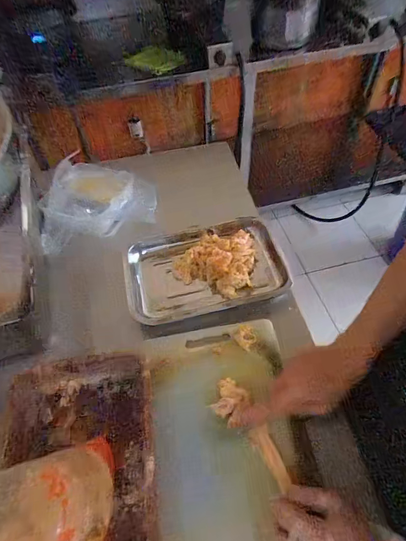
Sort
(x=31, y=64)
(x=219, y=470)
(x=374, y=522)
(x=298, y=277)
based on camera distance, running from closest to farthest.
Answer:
(x=374, y=522)
(x=219, y=470)
(x=31, y=64)
(x=298, y=277)

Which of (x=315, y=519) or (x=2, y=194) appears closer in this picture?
(x=315, y=519)

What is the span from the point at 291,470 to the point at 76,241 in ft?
1.908

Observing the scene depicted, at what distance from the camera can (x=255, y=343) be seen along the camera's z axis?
55.1 cm

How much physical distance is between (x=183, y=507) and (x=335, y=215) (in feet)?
5.798

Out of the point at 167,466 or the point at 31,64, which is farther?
the point at 31,64

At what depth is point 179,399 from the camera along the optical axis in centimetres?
50.9

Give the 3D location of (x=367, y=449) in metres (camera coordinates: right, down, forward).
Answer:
(0.200, 0.218, 0.407)

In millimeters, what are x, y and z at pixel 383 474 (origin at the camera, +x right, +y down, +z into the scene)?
(209, 236, 388)

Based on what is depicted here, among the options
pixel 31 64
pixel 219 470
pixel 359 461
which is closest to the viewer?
pixel 359 461

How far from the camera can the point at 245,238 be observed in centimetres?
66.4

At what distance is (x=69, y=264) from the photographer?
29.29 inches

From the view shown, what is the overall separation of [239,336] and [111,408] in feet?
0.756

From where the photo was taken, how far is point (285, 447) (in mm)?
447

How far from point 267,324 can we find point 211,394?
5.92 inches

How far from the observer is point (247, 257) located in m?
0.643

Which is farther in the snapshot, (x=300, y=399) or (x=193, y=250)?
(x=193, y=250)

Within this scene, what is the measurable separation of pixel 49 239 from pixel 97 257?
4.31 inches

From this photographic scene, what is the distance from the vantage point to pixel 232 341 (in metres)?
0.557

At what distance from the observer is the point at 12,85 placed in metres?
0.711

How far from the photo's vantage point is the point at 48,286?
0.744 metres

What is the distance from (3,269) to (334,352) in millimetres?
693

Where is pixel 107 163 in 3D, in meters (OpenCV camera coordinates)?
(-0.244, -0.274, 0.860)
